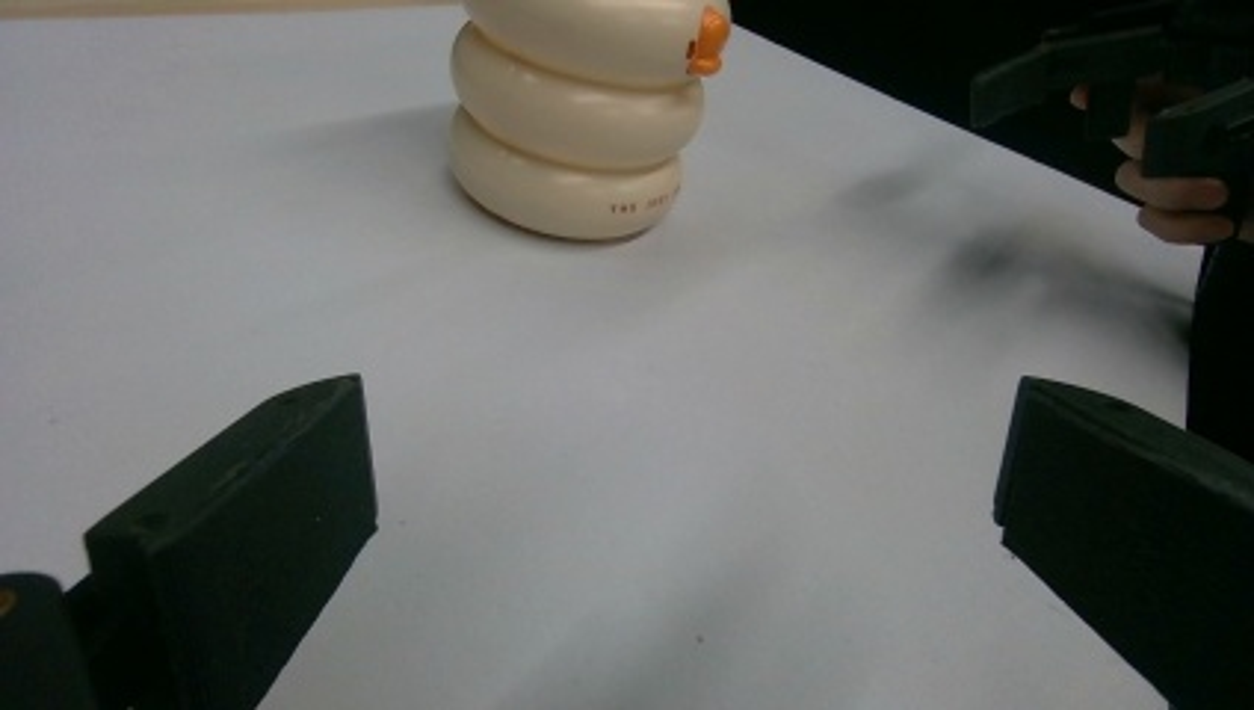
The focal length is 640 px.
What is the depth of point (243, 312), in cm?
19.8
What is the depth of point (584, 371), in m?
0.216
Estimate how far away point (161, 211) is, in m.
0.223
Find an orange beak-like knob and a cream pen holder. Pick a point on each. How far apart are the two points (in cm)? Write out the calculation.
Orange beak-like knob: pixel (708, 45), depth ≈ 22.2 cm
Cream pen holder: pixel (578, 69), depth ≈ 21.7 cm
Gap across the image ≈ 4.6 cm
Depth gap = 22.2 - 21.7 = 0.5 cm
Straight-line distance = √(gap across the image² + depth gap²) = √(4.6² + 0.5²) = 4.6 cm
